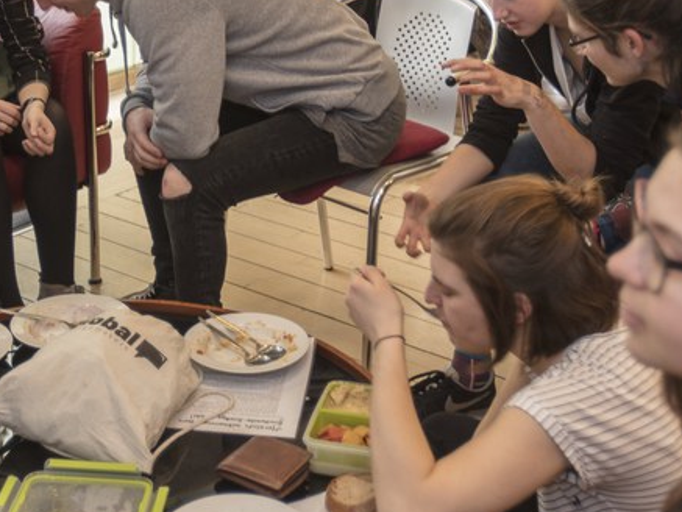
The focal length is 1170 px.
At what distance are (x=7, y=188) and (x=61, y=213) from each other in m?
0.17

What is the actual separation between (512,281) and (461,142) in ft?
3.84

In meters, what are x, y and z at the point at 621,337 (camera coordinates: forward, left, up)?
(1.54, -0.36, -0.11)

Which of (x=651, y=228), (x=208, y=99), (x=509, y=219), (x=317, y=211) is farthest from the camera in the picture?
(x=317, y=211)

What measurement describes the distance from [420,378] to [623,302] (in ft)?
5.39

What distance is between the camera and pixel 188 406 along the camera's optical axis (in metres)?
1.90

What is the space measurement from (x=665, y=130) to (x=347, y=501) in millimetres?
1137

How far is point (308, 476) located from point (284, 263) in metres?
1.80

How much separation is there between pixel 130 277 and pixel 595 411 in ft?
7.05

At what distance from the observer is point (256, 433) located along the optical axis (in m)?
1.86

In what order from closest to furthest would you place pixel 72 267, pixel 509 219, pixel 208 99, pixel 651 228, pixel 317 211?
pixel 651 228
pixel 509 219
pixel 208 99
pixel 72 267
pixel 317 211

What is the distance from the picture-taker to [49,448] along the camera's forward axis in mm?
1794

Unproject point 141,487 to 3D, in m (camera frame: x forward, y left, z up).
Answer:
(1.69, 0.29, -0.34)

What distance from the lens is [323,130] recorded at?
8.91 feet

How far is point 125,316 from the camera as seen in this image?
190 cm

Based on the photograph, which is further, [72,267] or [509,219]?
[72,267]

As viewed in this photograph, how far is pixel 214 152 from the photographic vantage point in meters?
2.66

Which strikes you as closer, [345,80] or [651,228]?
[651,228]

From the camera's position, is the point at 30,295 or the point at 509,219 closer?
the point at 509,219

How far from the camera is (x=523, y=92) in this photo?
2387 mm

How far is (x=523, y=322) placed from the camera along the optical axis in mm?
1651

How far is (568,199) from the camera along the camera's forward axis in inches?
65.3

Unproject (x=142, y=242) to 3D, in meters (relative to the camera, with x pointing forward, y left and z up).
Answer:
(3.63, 0.62, 0.04)
